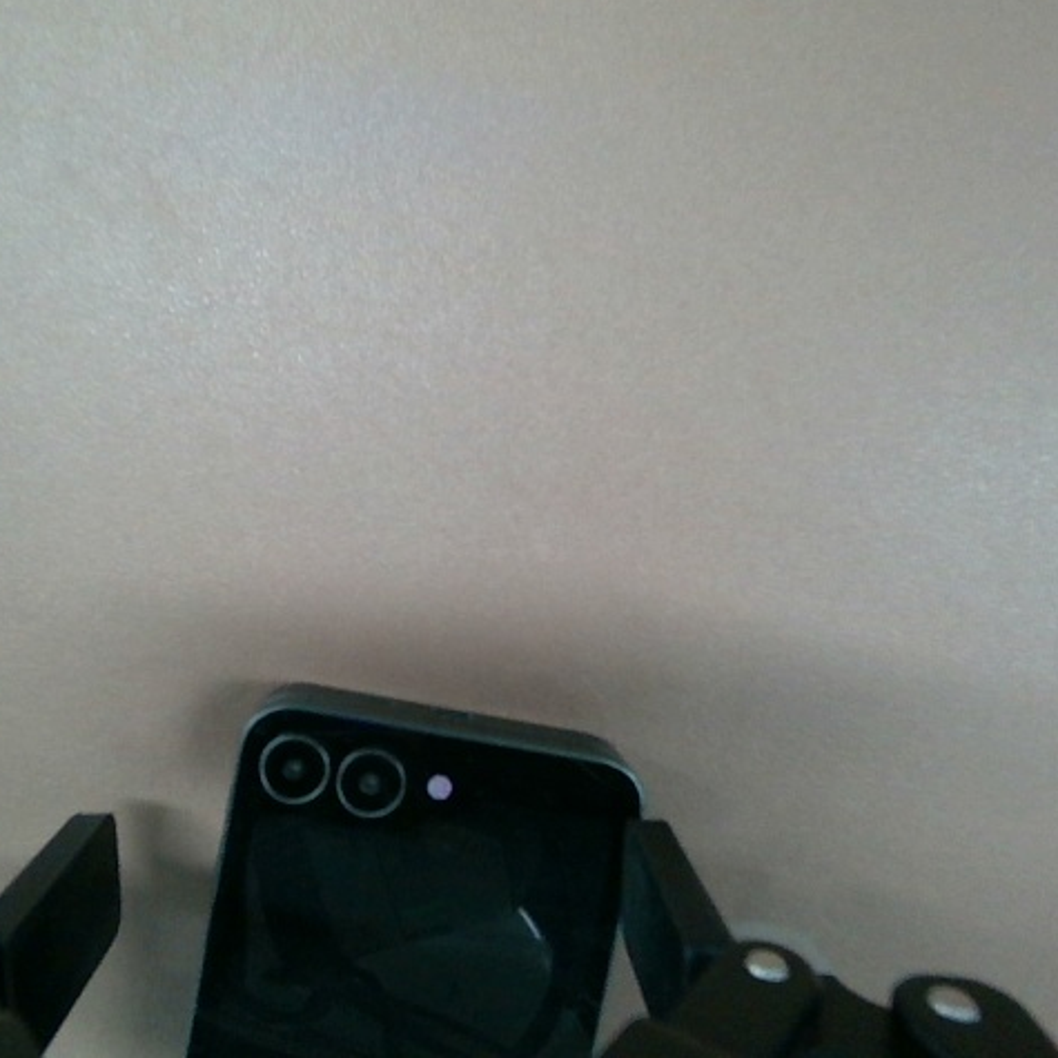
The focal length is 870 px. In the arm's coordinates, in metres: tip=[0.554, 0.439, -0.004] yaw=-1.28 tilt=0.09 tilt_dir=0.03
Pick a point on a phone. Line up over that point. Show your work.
Phone: pixel (422, 867)
Going straight down, the gripper lands at: (378, 840)
Gap right in the picture ≈ 0.008 m
Gap up in the picture ≈ 0.000 m
Picture right, in the arm's axes = (cos(yaw), sin(yaw)) = (cos(-1.28), sin(-1.28)) = (0.287, -0.958)
Picture up, in the arm's axes = (-sin(yaw), cos(yaw)) = (0.958, 0.287)
Move = gap right × picture right + gap up × picture up = 0.008 × (0.287, -0.958) + 0.000 × (0.958, 0.287) = (0.002, -0.008) m
New position = tip + move = (0.554, 0.439) + (0.002, -0.008) = (0.556, 0.431) m
Distance to move = √(0.002² + (-0.008)²) = 0.008 m
Already lined up (within 0.02 m)? 0.008 < 0.02, so yes
